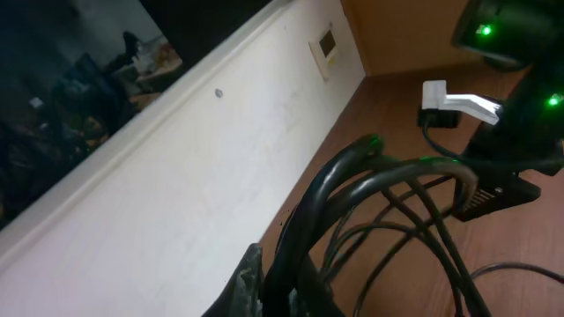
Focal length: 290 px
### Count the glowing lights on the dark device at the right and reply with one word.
Two

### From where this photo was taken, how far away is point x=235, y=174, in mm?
The depth is 638 mm.

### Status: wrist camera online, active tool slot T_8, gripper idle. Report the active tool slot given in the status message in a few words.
Tool slot T_8

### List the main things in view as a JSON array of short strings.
["white wall", "wall plate", "brown floor", "black cables", "dark device with lights", "white clip-like piece"]

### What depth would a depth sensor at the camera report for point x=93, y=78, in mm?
1601 mm or so.

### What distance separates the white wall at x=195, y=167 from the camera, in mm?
It's roughly 562 mm from the lens.

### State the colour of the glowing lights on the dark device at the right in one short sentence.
The glowing lights are green.

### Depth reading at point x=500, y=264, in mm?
436 mm.

